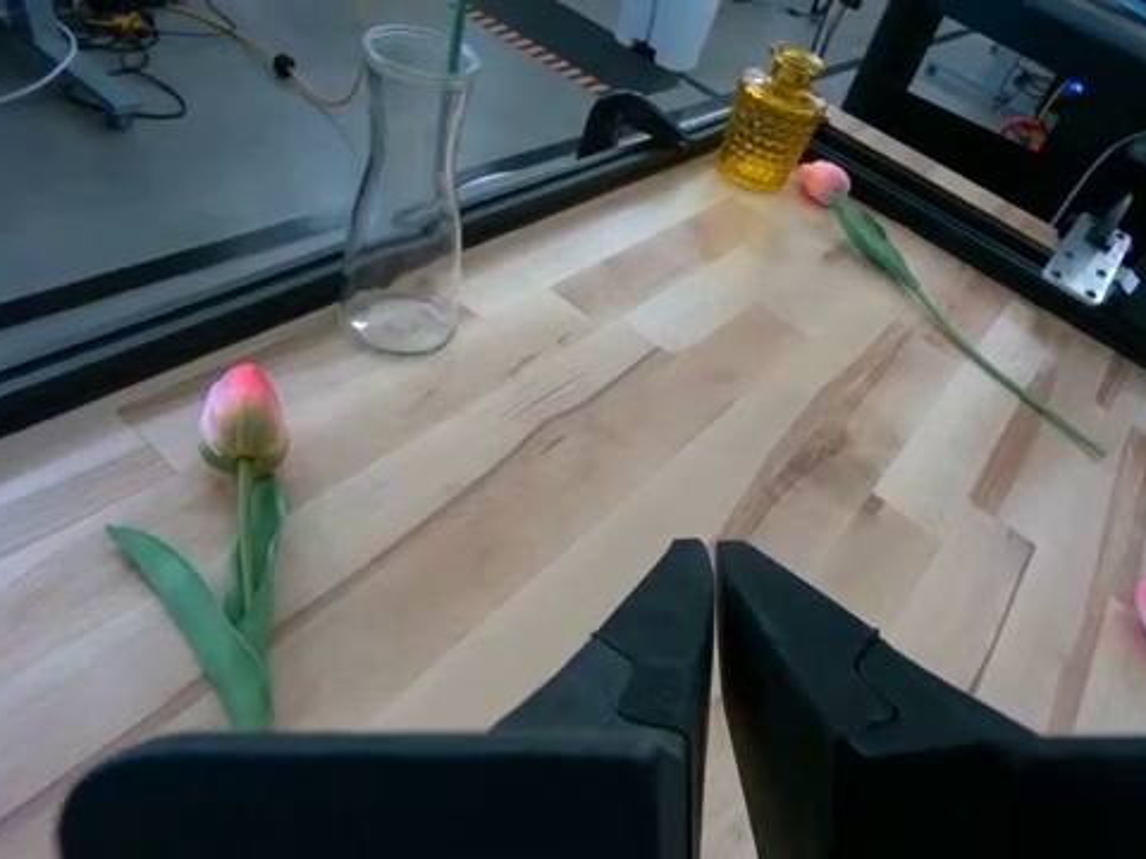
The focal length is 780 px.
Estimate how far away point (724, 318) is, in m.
0.489
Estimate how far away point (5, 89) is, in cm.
185.4
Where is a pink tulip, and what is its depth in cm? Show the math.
Location: (242, 425)
Endpoints: (244, 363), (244, 459)
Size in the image = 459 - 363 = 96 px
Actual size ≈ 3.9 cm
Distance from the camera = focal length * actual size / size in the image = 780 * 3.9 / 96 = 31.7 cm
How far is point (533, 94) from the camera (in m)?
2.645
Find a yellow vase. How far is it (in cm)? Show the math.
Location: (777, 108)
Endpoints: (733, 104), (812, 130)
Size in the image = sqrt((812 - 733)^2 + (130 - 104)^2) = 83 px
Actual size ≈ 6.5 cm
Distance from the camera = focal length * actual size / size in the image = 780 * 6.5 / 83 = 61.1 cm
